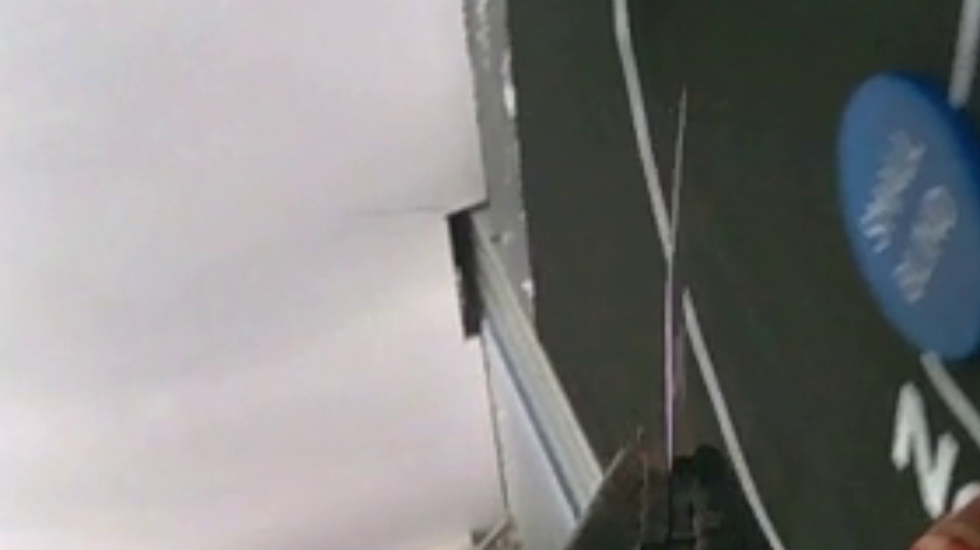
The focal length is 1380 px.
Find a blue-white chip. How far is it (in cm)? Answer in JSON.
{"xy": [922, 208], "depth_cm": 22.4}
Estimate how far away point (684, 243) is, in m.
0.364
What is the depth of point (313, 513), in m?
0.818
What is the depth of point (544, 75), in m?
0.458
